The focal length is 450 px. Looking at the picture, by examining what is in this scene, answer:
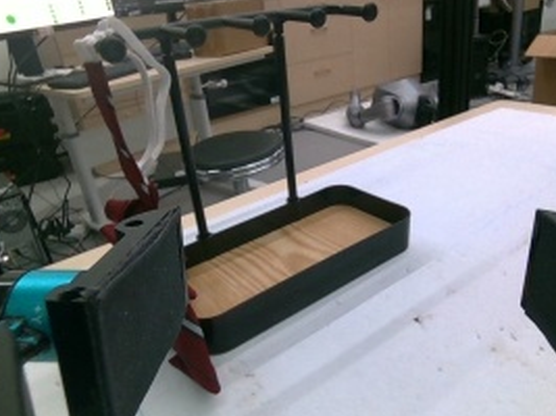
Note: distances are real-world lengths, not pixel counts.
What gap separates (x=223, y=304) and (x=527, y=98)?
328.4 cm

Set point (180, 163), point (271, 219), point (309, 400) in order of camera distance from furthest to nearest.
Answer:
point (180, 163)
point (271, 219)
point (309, 400)

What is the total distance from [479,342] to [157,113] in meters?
0.242

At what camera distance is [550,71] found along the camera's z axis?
2049mm

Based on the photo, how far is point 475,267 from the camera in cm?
33.4

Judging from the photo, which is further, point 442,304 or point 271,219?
point 271,219

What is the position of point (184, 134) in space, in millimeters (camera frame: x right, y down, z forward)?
(-69, -55, 342)

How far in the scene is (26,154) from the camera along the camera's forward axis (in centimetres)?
248.2

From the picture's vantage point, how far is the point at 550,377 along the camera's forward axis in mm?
236

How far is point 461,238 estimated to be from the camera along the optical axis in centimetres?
37.2

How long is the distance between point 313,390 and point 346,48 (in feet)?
10.199

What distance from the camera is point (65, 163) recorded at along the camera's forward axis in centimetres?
268.7

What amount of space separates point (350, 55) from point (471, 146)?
2.749 meters

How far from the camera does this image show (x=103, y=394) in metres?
0.068

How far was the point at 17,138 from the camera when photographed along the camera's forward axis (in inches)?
95.58

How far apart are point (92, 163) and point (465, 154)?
1543mm

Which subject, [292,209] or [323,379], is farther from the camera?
[292,209]

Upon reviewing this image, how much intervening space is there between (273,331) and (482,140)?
425mm

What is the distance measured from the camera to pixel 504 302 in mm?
294

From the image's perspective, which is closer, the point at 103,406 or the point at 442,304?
the point at 103,406

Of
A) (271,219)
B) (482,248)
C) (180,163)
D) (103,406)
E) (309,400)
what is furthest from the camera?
(180,163)

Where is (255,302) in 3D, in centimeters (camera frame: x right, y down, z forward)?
(-1.4, 6.0, 28.8)

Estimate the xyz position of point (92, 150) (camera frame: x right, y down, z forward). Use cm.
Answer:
(-70.4, -21.9, 177.1)
